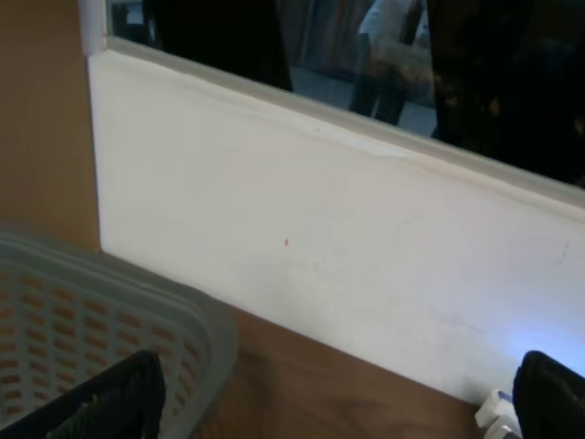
The camera sees the spot at (295, 43) at a depth of 55.3 centimetres.
In camera coordinates, the spot at (454, 23) has a depth of 47.5 centimetres.
The spot at (316, 268) sits 67.1 centimetres from the camera.
Going straight from the spot at (126, 11) to the spot at (479, 328) covers 67.5 centimetres.
Checking the spot at (572, 15) against the spot at (479, 328), the farther from the camera turns out to be the spot at (479, 328).
The image puts the spot at (203, 243) at a depth of 73.4 centimetres.
As far as I can tell, the spot at (126, 11) is 62.0 centimetres from the camera.
The distance separating the spot at (295, 43) and the spot at (203, 243) is roughly 35.4 centimetres.
